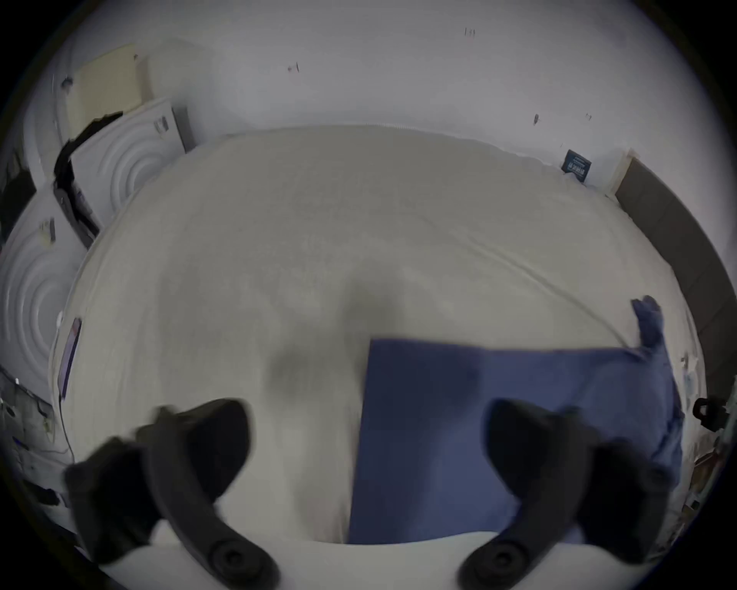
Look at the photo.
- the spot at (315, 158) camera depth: 33.1 cm
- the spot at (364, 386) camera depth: 15.1 cm
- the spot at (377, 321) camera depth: 17.7 cm
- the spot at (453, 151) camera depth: 36.4 cm
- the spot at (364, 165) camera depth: 30.9 cm
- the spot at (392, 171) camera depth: 29.9 cm
